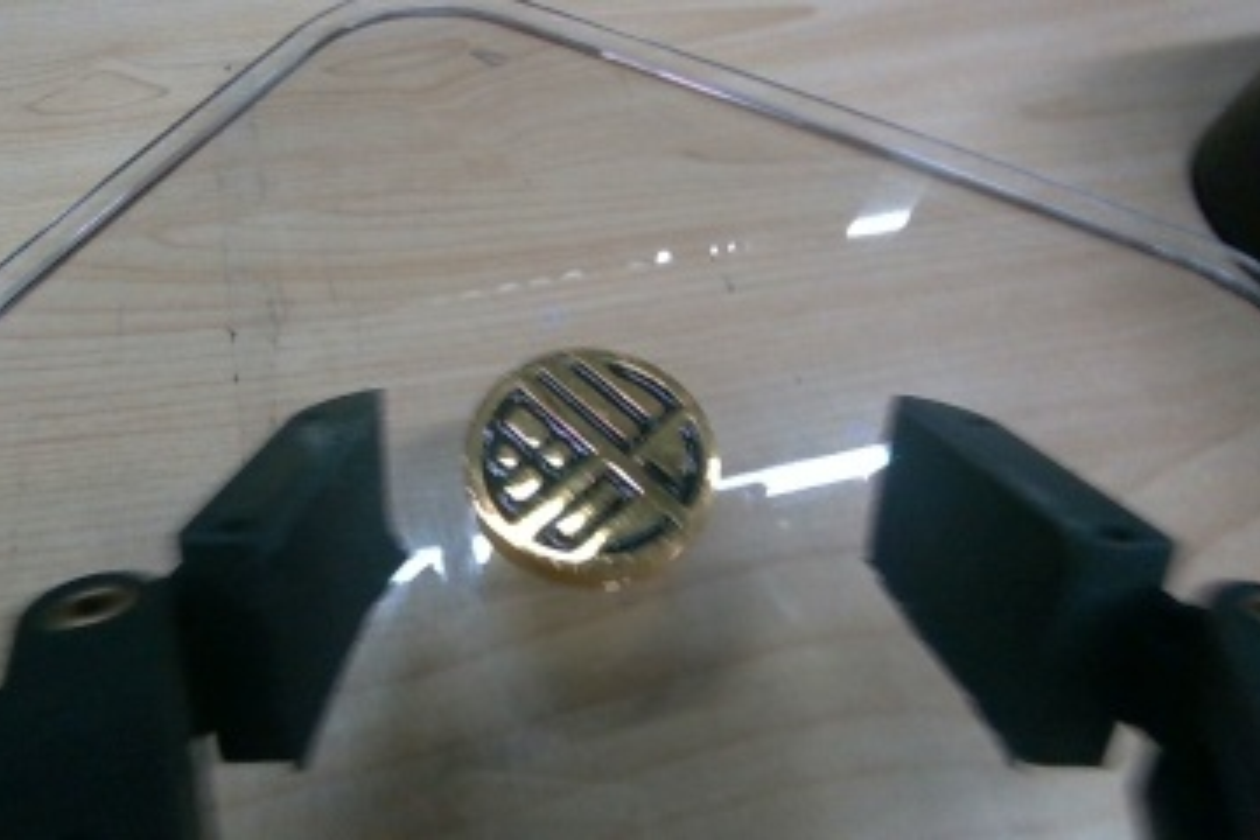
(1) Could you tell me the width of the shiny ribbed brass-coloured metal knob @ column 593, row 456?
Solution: 3.2cm
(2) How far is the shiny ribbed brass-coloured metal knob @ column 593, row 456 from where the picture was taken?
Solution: 9.9cm
